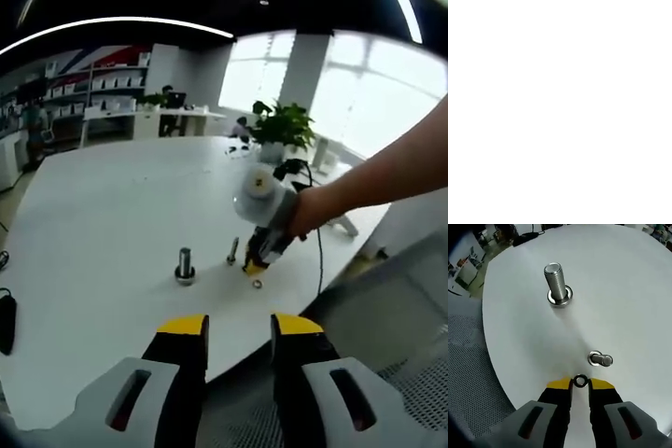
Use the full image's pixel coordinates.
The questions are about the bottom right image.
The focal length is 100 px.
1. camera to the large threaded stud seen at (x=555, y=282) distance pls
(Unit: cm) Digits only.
9.8
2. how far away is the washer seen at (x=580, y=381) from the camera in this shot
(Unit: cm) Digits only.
12.0
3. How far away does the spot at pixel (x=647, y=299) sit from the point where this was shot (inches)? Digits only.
4.8
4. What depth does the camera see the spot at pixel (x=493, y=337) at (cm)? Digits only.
15.8
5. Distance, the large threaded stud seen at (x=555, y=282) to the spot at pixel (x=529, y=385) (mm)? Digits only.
141
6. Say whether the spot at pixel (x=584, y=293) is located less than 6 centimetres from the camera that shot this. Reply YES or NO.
NO
